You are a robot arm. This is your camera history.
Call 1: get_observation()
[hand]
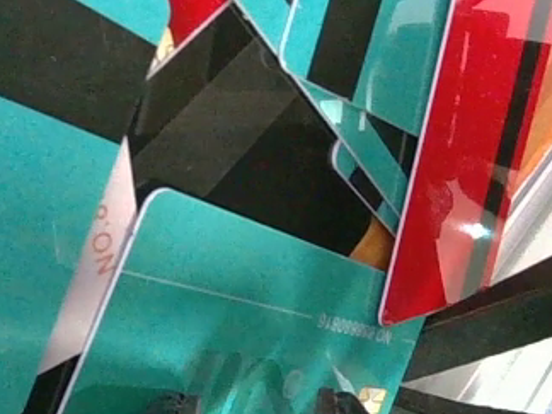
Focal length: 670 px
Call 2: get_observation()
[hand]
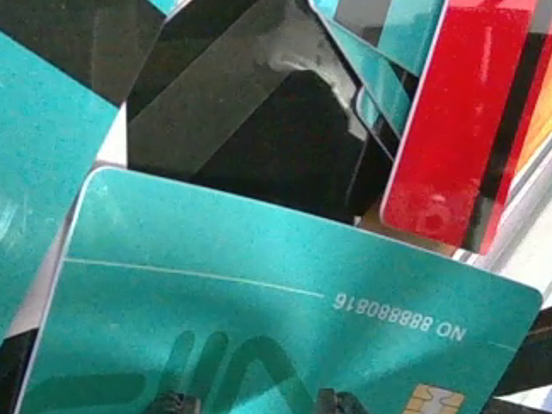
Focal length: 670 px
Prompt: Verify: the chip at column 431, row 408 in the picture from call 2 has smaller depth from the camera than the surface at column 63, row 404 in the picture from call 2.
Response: No.

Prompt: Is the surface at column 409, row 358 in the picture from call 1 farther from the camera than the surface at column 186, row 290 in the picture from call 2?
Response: Yes.

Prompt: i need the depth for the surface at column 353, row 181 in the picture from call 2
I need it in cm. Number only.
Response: 11.5

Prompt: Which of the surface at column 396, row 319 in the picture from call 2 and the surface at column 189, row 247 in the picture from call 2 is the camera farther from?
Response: surface at column 396, row 319 in the picture from call 2

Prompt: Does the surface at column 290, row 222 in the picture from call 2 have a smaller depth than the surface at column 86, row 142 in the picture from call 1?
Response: No.

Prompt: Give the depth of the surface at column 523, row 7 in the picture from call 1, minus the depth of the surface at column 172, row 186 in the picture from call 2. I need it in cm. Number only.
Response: 5.9

